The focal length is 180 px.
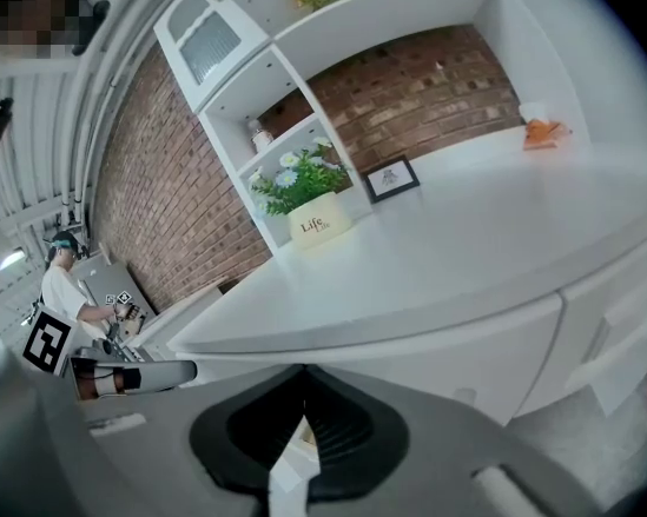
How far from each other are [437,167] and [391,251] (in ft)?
1.822

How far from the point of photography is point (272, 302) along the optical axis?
0.156 metres

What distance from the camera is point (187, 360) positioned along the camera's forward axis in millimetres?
142

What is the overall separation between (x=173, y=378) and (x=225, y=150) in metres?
0.539

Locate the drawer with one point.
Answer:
(634,326)

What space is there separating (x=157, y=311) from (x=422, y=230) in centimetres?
253.6

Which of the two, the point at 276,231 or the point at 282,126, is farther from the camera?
the point at 282,126

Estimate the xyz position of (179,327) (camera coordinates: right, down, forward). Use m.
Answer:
(-0.648, 0.309, 0.618)

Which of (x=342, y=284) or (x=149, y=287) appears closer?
(x=342, y=284)

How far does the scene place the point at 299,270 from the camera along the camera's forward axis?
218mm

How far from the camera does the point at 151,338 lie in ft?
1.608

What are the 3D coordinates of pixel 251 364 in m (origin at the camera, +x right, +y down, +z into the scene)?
(-0.054, 0.081, 0.115)

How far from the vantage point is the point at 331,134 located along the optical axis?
349 millimetres

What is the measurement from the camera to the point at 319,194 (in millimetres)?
313

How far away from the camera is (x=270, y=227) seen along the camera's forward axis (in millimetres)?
492

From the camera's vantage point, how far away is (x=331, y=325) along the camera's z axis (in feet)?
0.341

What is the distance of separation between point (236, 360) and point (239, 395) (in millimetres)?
69

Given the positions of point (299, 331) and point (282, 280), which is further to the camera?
point (282, 280)
